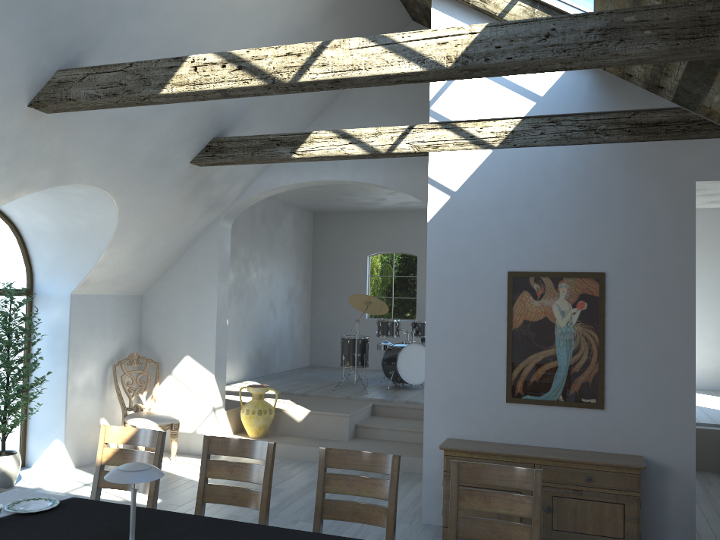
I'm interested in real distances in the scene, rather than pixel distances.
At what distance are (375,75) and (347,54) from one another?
0.22 m

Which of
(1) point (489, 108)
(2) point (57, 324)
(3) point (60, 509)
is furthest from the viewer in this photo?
(2) point (57, 324)

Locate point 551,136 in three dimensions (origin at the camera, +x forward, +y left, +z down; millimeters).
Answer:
(5373, -1534, -1064)

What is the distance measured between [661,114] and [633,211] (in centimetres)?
77

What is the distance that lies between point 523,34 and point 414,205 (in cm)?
817

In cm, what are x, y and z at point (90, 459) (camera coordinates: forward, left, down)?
(724, 289, 203)

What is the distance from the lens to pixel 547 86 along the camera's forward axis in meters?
5.39

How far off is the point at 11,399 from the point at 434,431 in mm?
4381

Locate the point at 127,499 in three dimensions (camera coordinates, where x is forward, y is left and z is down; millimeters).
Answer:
(6003, 2075, 2044)

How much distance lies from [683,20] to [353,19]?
145 inches

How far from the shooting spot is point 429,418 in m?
5.58

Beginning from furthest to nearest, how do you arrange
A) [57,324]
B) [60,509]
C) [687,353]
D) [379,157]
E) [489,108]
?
[57,324] > [379,157] > [489,108] > [687,353] > [60,509]

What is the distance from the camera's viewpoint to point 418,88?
705 centimetres

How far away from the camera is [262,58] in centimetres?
401

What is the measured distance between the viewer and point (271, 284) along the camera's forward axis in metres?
11.3

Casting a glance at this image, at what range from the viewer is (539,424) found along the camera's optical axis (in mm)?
5292

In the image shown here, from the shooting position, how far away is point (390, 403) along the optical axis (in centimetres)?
873

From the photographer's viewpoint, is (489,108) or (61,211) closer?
(489,108)

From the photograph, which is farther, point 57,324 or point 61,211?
point 57,324

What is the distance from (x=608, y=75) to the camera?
5.24m

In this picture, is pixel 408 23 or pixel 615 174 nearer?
pixel 615 174

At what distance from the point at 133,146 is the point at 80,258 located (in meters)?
1.74

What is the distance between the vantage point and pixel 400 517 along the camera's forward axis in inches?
224
